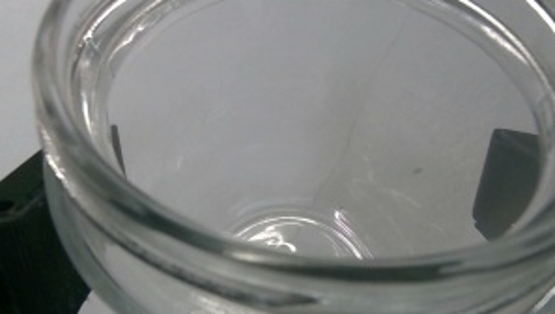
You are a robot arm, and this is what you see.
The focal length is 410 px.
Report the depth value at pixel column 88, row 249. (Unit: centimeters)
7.2 cm or so.

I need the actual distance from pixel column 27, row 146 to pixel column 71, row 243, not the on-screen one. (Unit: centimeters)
Straight line: 19.5 cm.

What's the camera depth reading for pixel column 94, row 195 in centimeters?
It's roughly 6.9 cm from the lens.

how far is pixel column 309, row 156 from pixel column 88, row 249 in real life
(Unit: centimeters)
Best guess: 12.7 cm.

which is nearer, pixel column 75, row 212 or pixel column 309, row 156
Should be pixel column 75, row 212.

